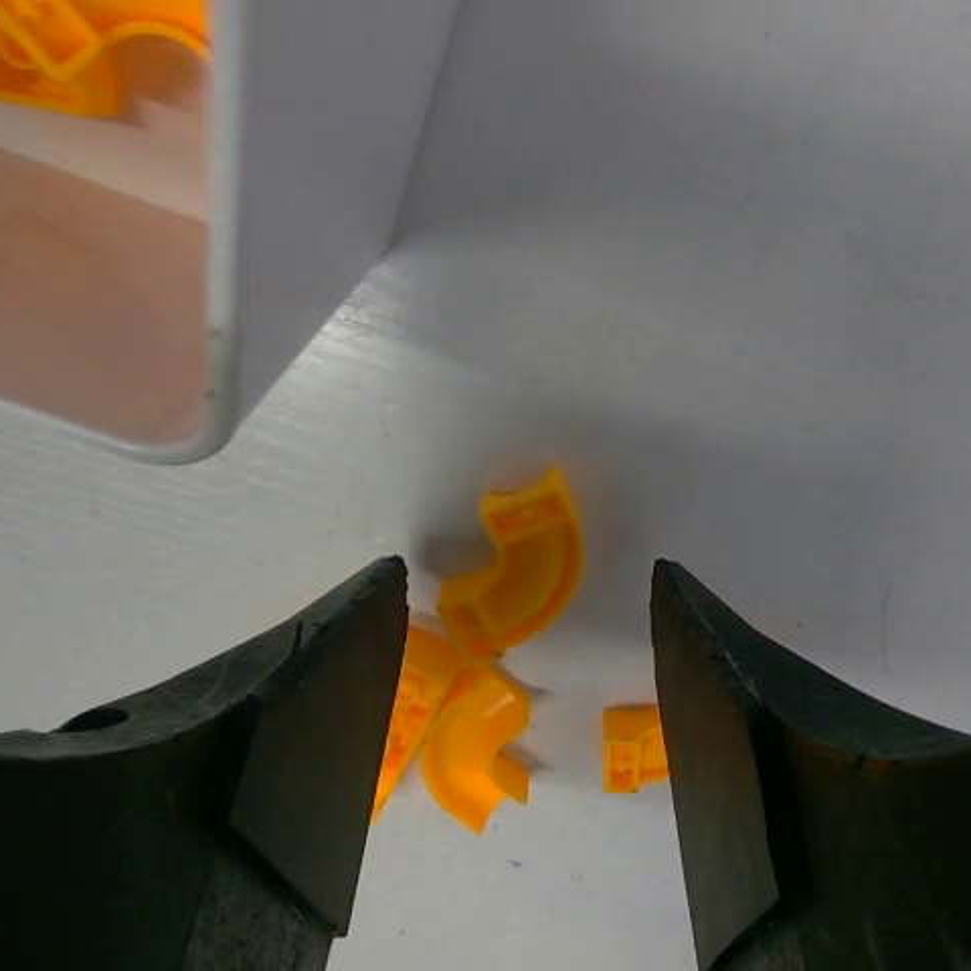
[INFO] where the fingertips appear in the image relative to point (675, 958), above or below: Above.
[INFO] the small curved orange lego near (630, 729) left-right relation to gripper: Right.
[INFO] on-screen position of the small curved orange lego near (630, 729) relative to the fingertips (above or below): Below.
